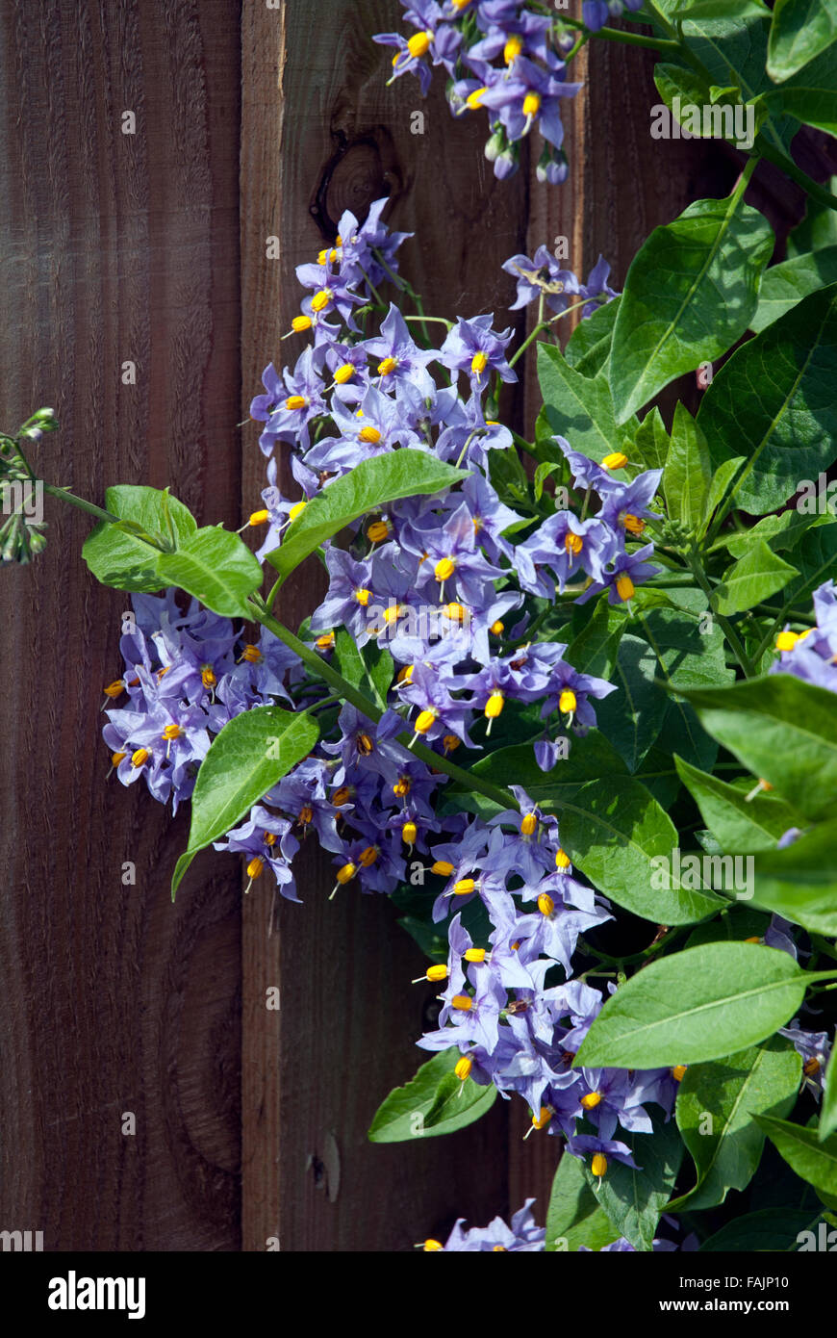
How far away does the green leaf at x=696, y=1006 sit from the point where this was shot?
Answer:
57.1 cm
